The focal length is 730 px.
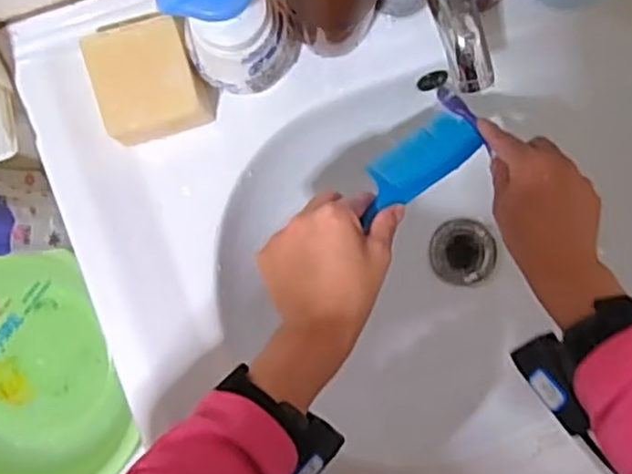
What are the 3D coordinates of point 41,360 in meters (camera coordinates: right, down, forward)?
(-0.353, 0.162, 0.962)

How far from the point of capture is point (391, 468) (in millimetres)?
555

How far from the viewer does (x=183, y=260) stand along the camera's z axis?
1.842 ft

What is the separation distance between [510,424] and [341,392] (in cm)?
15.5

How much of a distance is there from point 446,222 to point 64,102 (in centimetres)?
35.8

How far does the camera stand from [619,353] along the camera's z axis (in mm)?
411

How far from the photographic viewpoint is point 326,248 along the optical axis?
1.524 feet

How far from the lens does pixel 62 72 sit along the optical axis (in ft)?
1.85

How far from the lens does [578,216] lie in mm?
480

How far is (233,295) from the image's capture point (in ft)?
1.90

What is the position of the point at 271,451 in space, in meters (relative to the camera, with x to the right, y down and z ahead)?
(-0.024, 0.121, 0.404)

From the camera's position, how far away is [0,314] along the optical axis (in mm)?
953

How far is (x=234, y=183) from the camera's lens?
22.65 inches

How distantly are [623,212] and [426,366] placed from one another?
249 mm

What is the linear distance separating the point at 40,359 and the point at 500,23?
0.71 m

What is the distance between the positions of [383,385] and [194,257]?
0.21 m

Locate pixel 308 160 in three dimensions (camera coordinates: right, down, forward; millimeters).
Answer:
(-4, -64, 624)
